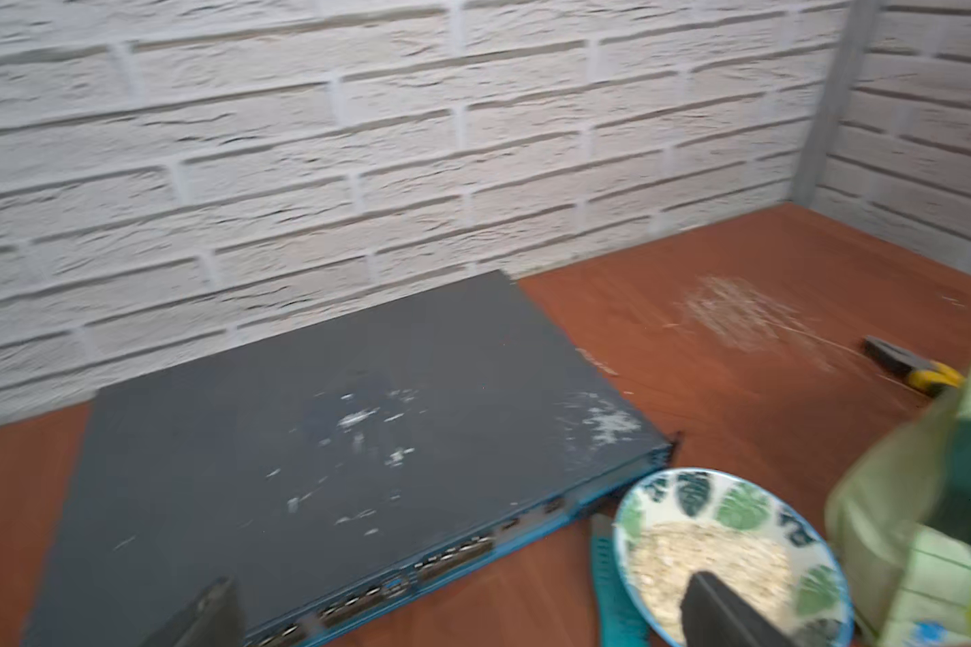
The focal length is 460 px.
[request] How far left/right must the TCP travel to sit in line with the bowl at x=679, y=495?
[reply] 146 mm to the right
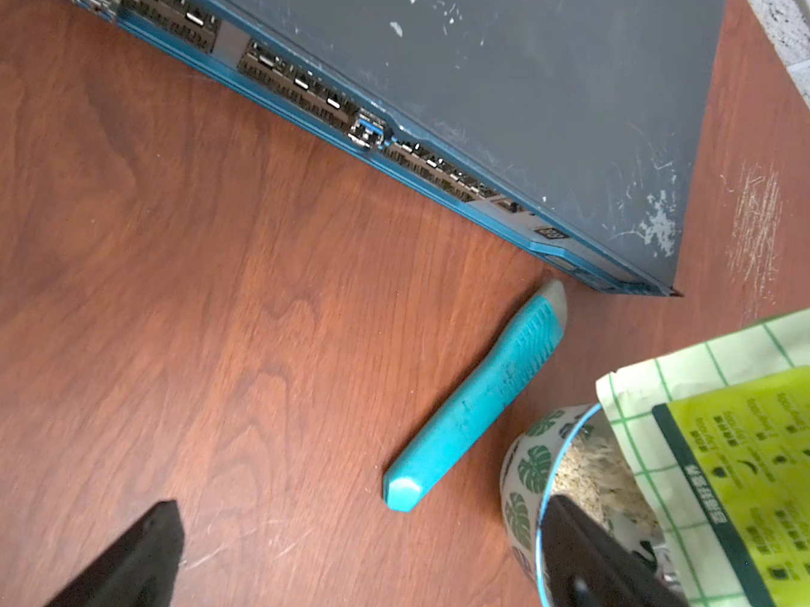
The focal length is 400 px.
[request] How far left/right must the TCP travel to sit in line with the teal utility knife?
[reply] 50 mm to the right
